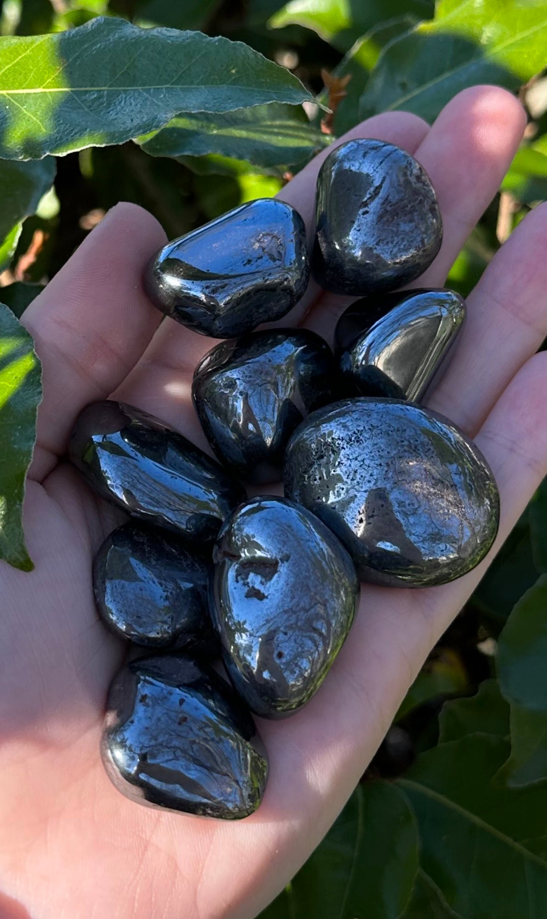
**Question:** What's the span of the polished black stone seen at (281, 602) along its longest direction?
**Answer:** ~32 mm

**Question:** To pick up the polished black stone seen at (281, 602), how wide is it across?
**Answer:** ~21 mm

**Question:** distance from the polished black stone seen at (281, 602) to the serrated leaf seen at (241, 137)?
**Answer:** ~87 mm

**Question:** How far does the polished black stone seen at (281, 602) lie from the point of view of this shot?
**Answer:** ~183 mm

